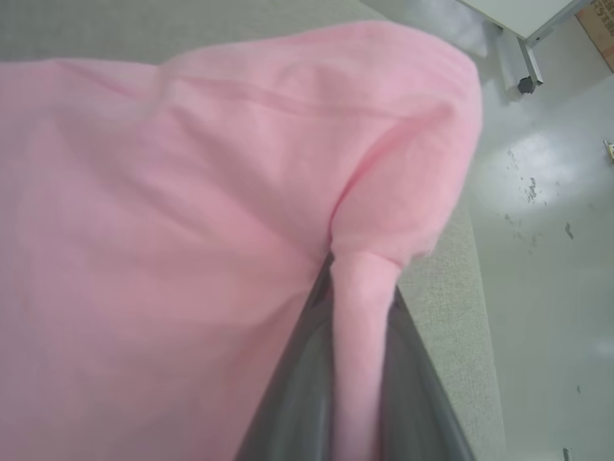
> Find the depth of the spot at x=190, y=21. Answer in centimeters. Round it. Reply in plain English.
About 18cm from the camera.
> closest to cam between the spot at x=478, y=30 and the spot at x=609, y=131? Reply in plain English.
The spot at x=478, y=30.
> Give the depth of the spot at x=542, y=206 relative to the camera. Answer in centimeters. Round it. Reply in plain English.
Looks like 95cm.
